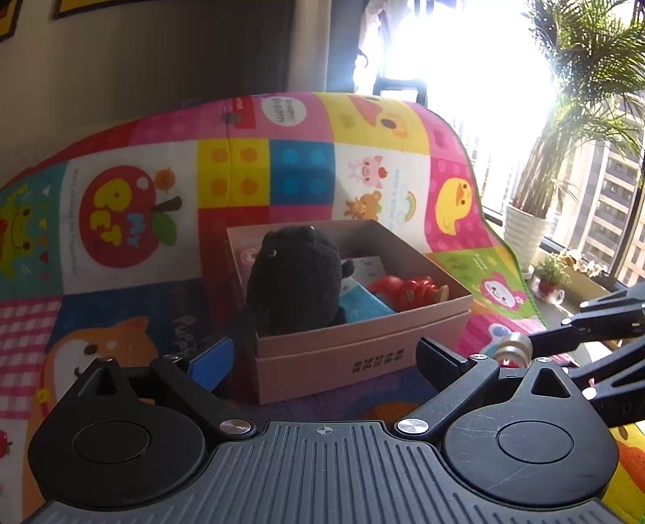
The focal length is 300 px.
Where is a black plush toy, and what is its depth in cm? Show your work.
Pixel: (296, 271)
Edges: (250, 275), (339, 288)
Span in pixels = √((339 - 250)² + (288 - 275)²) = 90 px
Actual span ≈ 6.7 cm
Depth = focal length · actual span / span in pixels = 300 · 6.7 / 90 = 22.3 cm
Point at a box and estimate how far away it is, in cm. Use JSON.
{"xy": [307, 362], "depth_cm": 20.5}
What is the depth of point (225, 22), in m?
0.866
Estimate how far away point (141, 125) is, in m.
0.350
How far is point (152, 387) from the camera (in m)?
0.080
